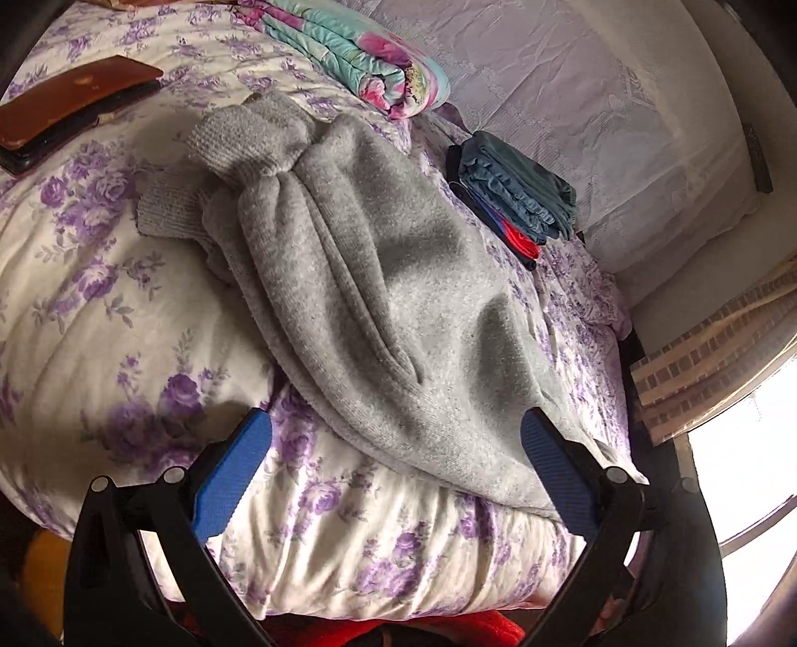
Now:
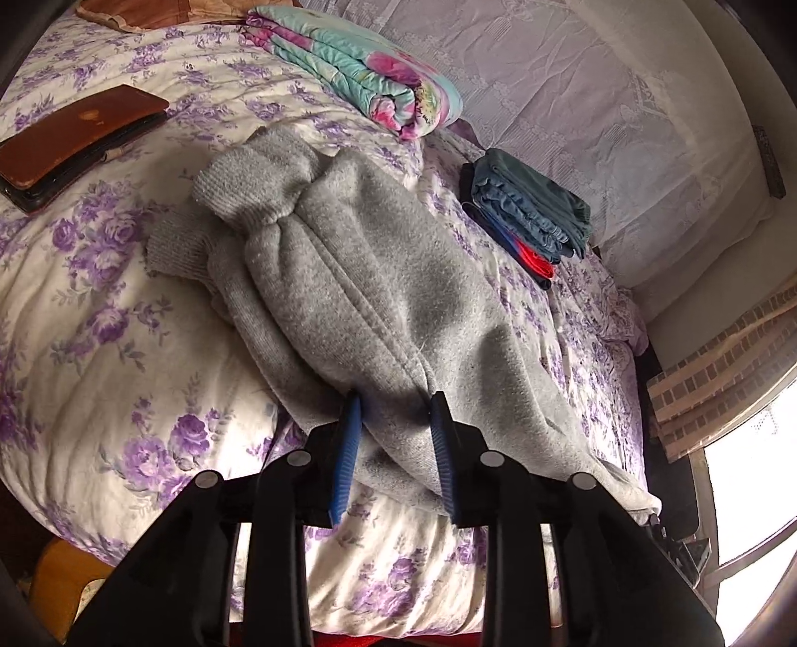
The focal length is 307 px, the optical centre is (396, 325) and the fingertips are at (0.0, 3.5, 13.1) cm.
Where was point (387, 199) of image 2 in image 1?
[388, 164]
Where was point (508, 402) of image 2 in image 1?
[508, 373]
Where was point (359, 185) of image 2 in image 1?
[357, 152]
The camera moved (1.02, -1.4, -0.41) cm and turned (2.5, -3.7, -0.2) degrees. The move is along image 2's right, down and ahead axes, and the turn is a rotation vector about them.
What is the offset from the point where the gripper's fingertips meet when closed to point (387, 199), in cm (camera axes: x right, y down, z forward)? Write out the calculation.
Match in image 1: (388, 164)
Lens distortion: too large to triangulate
Estimated depth ≈ 14.8 cm
Right of the camera ≈ -0.4 cm
Down from the camera ≈ -6.5 cm
From the fingertips = (right, down, depth) − fingertips = (-0.4, -6.5, 14.8) − (0.0, 3.5, 13.1) = (-0.4, -10.0, 1.7) cm
Between the fingers? no
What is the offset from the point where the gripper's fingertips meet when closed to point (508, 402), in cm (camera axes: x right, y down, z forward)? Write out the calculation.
Match in image 1: (508, 373)
Lens distortion: too large to triangulate
Estimated depth ≈ 17.9 cm
Right of the camera ≈ 7.1 cm
Down from the camera ≈ 4.8 cm
From the fingertips = (right, down, depth) − fingertips = (7.1, 4.8, 17.9) − (0.0, 3.5, 13.1) = (7.1, 1.3, 4.8) cm
Between the fingers? no
